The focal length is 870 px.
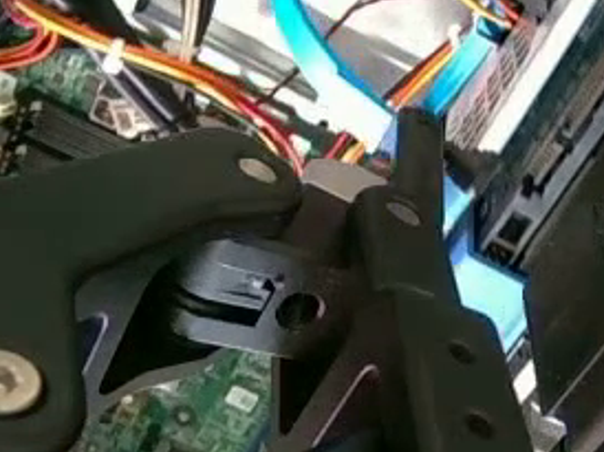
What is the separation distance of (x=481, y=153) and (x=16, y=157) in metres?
0.230

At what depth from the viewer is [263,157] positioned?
11.5 cm

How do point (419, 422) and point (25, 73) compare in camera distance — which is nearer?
point (419, 422)

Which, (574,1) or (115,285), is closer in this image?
(115,285)

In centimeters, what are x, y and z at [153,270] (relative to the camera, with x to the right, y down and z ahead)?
(-1.6, 0.5, 9.7)

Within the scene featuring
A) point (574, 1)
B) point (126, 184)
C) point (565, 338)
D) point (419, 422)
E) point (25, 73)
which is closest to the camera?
point (419, 422)

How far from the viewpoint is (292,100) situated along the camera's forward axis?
347 millimetres

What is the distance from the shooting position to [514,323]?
0.650 ft

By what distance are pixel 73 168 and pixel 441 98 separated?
180mm

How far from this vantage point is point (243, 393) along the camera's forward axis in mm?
407

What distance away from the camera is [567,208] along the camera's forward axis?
18.8 centimetres

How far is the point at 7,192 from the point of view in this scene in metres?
0.090

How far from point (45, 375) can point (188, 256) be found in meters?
0.033

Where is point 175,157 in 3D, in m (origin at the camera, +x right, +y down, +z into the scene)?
(-0.015, -0.008, 0.107)

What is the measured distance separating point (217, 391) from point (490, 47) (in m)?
0.226

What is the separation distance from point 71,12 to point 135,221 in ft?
0.546

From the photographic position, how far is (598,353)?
12.2 cm

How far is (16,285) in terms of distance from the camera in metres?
0.080

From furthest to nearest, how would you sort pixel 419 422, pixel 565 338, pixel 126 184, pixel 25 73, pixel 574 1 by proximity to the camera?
pixel 25 73
pixel 574 1
pixel 565 338
pixel 126 184
pixel 419 422

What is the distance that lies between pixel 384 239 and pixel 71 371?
46 mm

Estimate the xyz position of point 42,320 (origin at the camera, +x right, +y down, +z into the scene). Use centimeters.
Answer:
(-2.1, 0.8, 7.7)

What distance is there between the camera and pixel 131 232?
9.2 cm

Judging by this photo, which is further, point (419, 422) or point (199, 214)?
point (199, 214)
